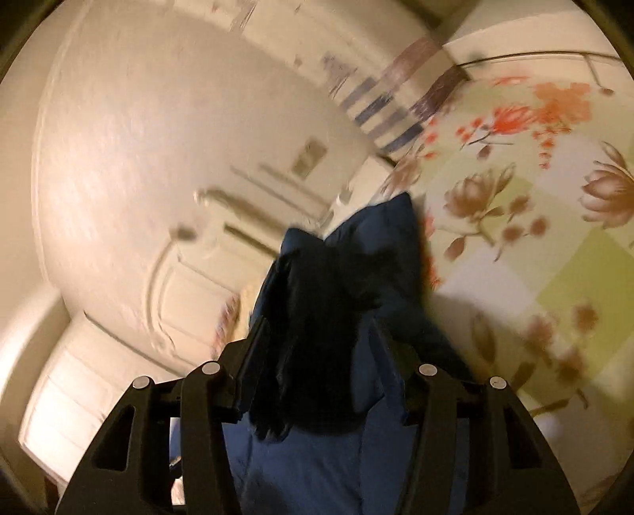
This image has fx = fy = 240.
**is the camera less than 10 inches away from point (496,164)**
Yes

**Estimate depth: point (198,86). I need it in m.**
Around 0.750 meters

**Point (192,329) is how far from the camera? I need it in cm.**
Around 147.7 centimeters

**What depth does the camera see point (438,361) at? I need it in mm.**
Around 112 millimeters

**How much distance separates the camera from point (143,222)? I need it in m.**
Around 1.090 meters

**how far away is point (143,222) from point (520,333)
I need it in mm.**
Around 1490 millimeters

